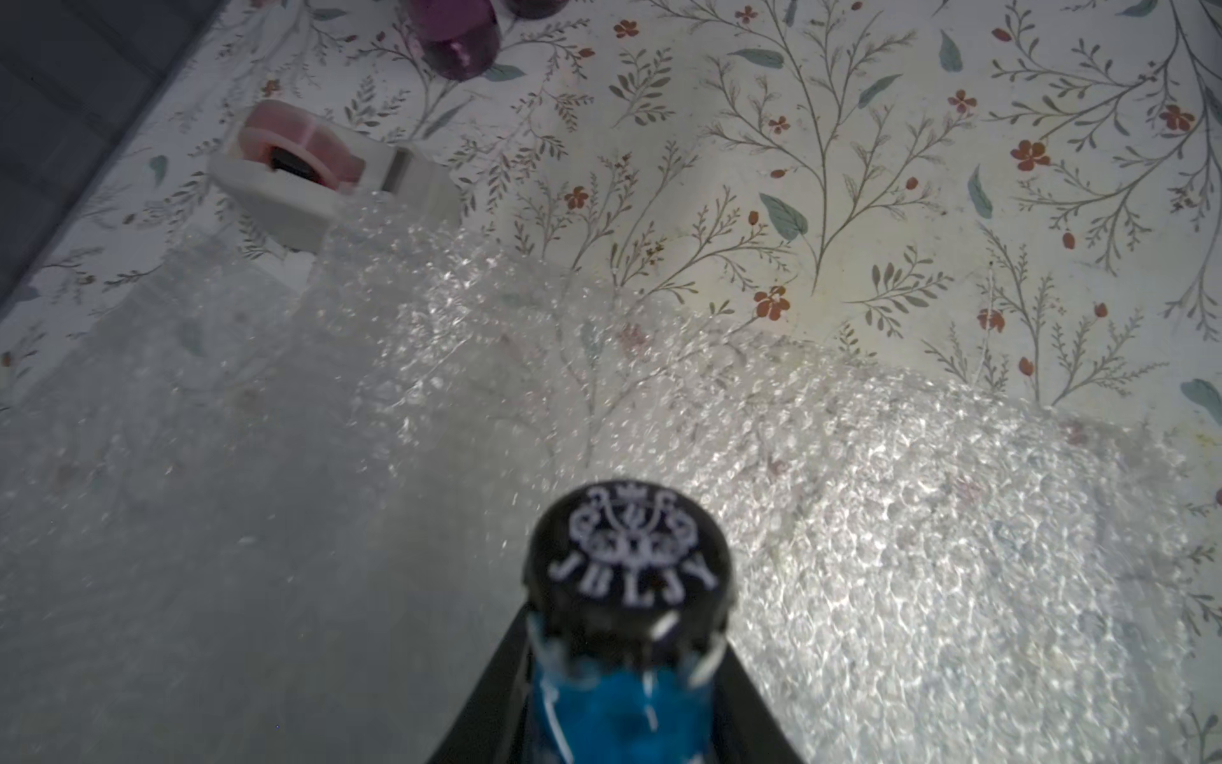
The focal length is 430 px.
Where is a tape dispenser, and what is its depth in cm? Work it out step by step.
Location: (290, 160)
Opposite edges: (312, 252), (355, 132)
Size in pixels = sqrt((355 - 312)^2 + (252 - 132)^2) = 127 px
True size: about 6.8 cm
Distance from the camera = focal length * true size / size in pixels = 430 * 6.8 / 127 = 23.0 cm
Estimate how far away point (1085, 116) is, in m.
0.235
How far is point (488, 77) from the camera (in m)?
0.288
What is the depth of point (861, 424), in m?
0.202
